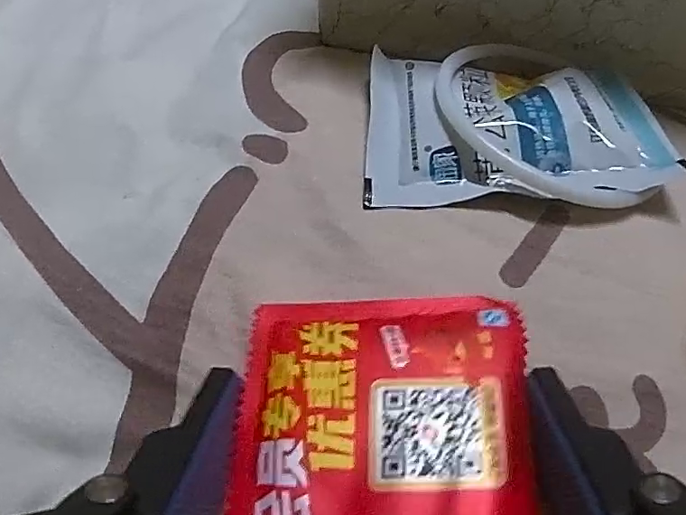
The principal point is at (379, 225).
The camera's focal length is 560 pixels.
[request] With axes x right, y down, z forward, give the vector in millimeters that goes from the camera to the QR code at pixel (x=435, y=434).
[reply] (11, 38, 103)
[request] Where is the red coupon sachet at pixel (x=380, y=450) located with respect to the camera? Answer as x, y, z in millimeters, with axes x right, y down, z forward.
[reply] (1, 40, 102)
